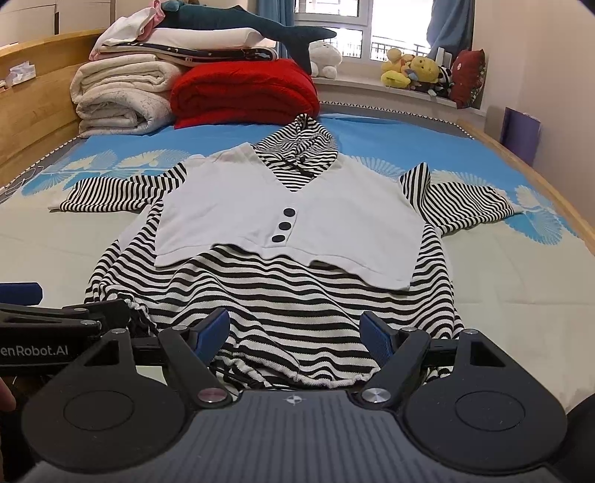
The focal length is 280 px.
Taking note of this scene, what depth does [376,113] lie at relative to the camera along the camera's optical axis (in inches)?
47.48

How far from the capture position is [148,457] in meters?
0.035

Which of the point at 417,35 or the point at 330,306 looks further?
the point at 417,35

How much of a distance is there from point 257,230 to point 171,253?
139mm

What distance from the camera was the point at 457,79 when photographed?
116.7 cm

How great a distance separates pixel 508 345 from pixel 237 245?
402mm

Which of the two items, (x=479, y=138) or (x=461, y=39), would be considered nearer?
(x=479, y=138)

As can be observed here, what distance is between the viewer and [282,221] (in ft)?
1.517

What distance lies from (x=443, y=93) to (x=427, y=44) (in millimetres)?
765

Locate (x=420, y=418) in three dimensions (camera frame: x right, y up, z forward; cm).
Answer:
(2.7, -3.5, 4.7)

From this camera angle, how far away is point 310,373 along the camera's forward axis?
248 millimetres

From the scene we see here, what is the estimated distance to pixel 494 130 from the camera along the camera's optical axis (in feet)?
3.768

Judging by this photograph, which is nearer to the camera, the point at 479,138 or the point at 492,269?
the point at 492,269

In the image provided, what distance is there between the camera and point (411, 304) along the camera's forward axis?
1.086ft

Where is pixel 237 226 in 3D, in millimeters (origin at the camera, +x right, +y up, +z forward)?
(-94, 39, 444)

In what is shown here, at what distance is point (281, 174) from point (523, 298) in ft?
1.789

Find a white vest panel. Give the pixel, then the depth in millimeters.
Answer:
(335, 223), 465 millimeters

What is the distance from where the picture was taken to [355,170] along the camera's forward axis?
0.633 meters
